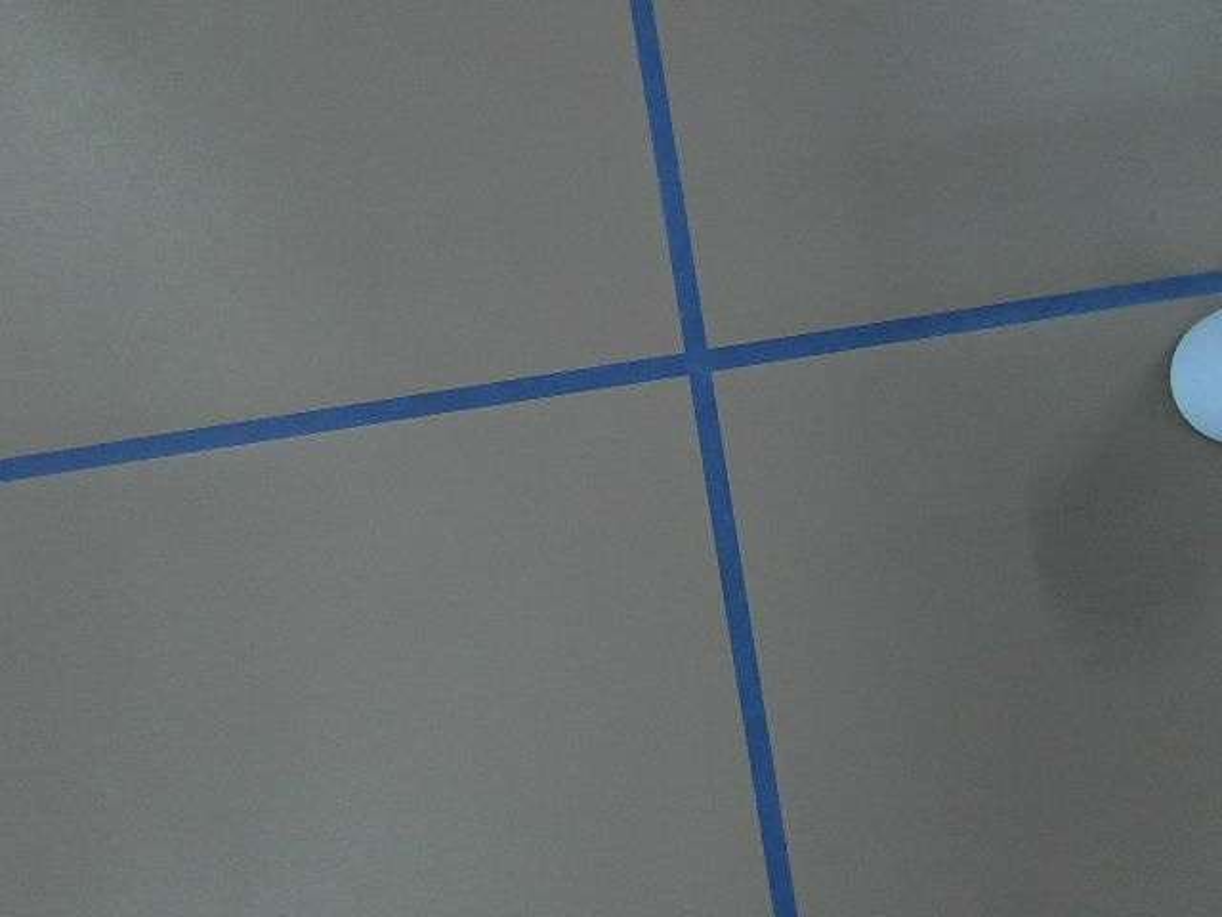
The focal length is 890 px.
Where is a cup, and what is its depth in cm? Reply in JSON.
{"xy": [1203, 375], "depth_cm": 36.0}
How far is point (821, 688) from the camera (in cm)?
38.3
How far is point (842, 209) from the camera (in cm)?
38.9
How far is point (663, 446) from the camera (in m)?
0.387
